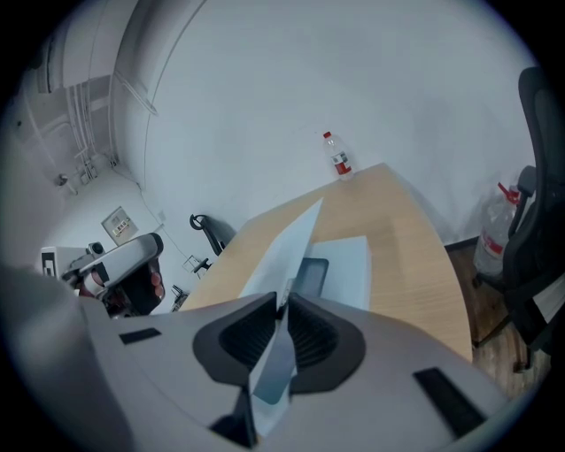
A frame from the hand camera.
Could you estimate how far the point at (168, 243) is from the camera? Around 2104mm
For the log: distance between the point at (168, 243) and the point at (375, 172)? Around 3083mm
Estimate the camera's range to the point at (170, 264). Around 2215mm
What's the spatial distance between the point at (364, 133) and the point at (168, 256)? Around 3271mm
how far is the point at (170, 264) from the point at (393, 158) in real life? Around 3455mm
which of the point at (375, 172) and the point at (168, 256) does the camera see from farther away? The point at (168, 256)
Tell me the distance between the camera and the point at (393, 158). Around 451mm
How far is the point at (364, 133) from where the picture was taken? Around 445mm
